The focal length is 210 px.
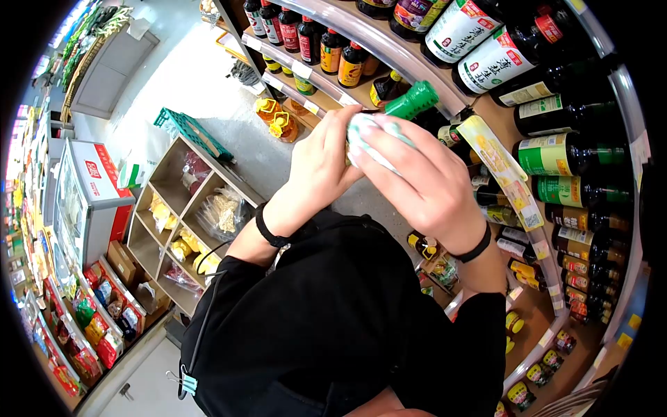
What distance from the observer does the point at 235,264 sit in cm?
33.7

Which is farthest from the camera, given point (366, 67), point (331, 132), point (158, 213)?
point (158, 213)

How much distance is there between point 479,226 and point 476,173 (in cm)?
52.6

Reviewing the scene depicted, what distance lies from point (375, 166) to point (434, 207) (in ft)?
0.210

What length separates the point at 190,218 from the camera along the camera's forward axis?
2.717ft

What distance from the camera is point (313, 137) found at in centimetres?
26.1

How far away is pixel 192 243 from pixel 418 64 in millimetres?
1087

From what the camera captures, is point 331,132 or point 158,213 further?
point 158,213

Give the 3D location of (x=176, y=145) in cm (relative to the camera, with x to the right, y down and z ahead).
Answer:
(-78.3, -33.8, 83.4)

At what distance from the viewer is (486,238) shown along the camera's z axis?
231 millimetres

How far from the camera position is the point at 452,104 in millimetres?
281

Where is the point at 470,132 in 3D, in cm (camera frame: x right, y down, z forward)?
(24.0, -13.8, 29.6)

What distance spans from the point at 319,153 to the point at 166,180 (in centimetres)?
103.5

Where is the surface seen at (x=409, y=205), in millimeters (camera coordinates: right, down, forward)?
(66, -5, 174)

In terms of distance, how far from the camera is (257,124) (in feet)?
4.922

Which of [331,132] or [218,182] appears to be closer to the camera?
[331,132]

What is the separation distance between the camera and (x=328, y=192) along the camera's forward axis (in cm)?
27.7

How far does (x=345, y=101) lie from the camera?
581 millimetres

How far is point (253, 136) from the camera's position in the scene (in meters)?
1.512

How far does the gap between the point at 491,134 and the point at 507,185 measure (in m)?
0.113

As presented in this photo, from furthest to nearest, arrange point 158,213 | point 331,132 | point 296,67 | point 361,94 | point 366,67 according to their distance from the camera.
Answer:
point 158,213 > point 361,94 > point 296,67 > point 366,67 > point 331,132

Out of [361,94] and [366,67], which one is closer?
[366,67]

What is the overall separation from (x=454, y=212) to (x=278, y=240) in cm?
26.9
